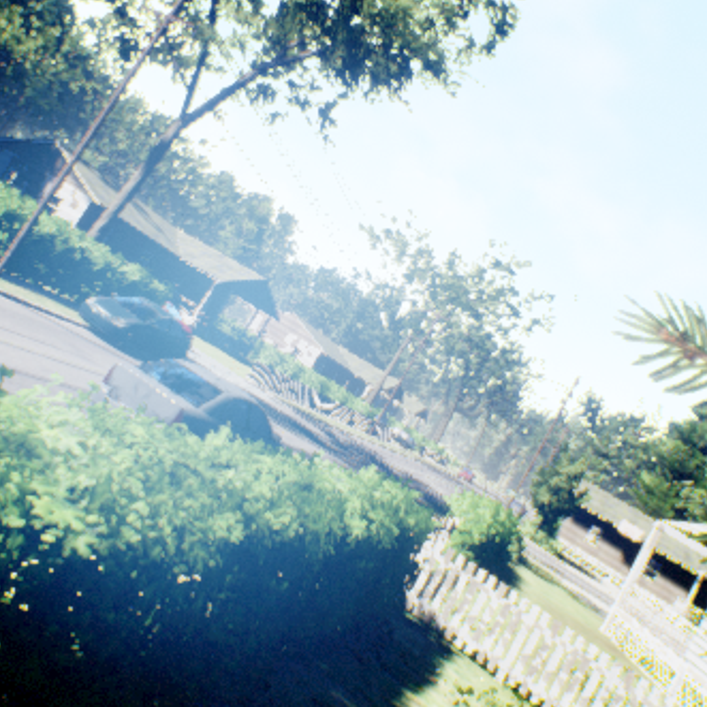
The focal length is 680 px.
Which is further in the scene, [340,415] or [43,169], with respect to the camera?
[340,415]

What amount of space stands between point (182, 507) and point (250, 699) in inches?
122

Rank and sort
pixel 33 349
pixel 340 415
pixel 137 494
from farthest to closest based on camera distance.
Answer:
pixel 340 415 → pixel 33 349 → pixel 137 494

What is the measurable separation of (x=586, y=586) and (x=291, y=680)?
38716mm

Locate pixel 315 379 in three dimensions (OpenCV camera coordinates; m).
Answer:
(-3.69, 2.19, 64.80)

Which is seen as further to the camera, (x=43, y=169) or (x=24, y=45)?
(x=24, y=45)

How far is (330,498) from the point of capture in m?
7.05

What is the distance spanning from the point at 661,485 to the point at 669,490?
1029 millimetres

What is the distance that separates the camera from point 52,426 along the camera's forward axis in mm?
3699

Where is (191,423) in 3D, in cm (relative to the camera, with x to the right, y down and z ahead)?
(-255, 107, 1081)

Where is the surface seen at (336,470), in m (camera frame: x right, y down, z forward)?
(-0.20, 1.25, 7.68)

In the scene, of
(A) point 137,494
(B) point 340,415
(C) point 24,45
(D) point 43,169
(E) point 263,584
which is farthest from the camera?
(C) point 24,45

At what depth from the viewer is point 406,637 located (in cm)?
1075

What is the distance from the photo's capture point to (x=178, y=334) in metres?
24.0

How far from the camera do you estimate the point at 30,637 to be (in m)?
3.12

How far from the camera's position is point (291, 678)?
280 inches

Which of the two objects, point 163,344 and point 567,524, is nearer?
point 163,344

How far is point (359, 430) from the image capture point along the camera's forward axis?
2288 inches

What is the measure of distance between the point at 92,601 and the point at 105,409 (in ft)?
4.24

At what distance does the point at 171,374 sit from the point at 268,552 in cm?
693

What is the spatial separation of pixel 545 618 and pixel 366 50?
2395 cm

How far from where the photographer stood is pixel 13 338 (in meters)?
13.9

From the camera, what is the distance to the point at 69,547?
3101 mm
